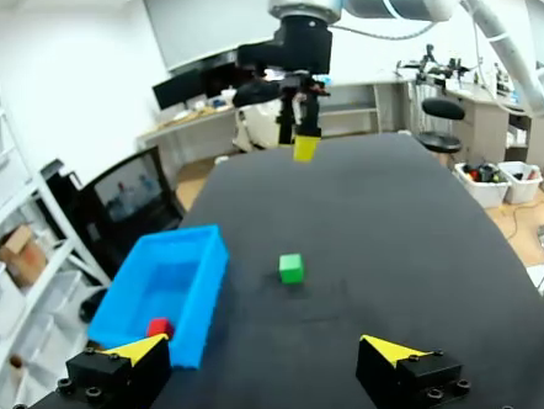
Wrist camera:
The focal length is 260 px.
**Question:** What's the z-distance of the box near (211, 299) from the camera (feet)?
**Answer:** 1.2

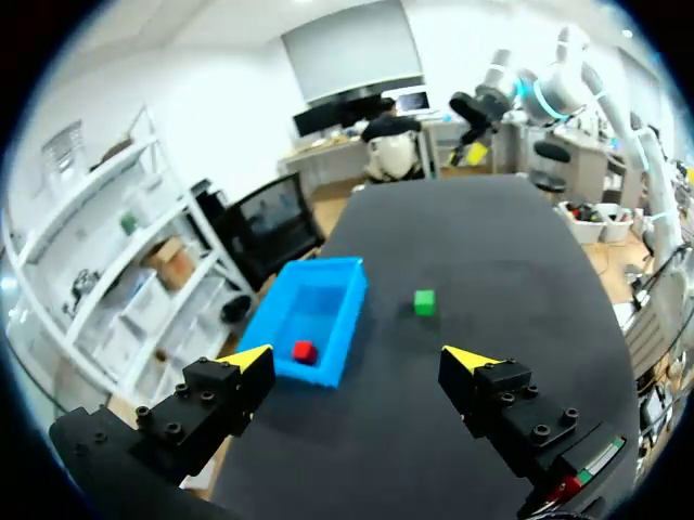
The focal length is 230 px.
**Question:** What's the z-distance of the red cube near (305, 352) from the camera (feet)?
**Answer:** 1.1

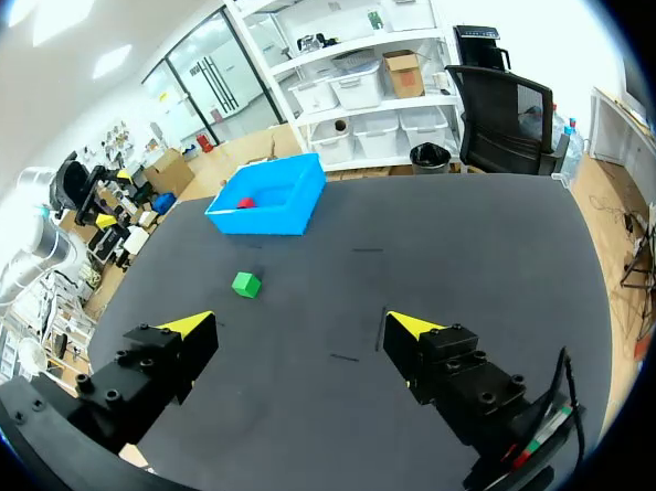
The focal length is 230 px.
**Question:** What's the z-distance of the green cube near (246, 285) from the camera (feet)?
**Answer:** 1.1

